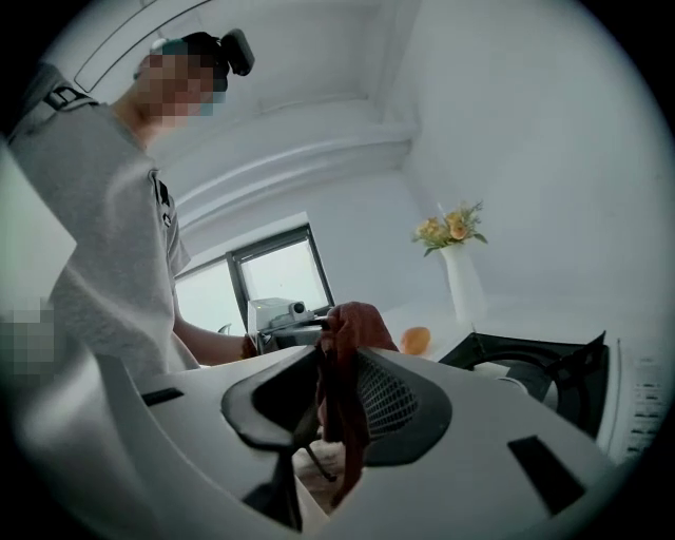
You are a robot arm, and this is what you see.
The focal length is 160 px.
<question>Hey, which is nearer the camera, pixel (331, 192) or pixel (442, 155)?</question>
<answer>The closer one is pixel (442, 155).</answer>
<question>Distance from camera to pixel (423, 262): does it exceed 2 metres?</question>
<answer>No</answer>
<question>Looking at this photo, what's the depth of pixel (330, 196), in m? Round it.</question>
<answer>Around 1.4 metres.</answer>
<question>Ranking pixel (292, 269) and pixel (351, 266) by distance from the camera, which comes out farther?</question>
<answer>I'd go with pixel (292, 269).</answer>
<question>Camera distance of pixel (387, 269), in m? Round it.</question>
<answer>It's roughly 1.3 metres from the lens.</answer>
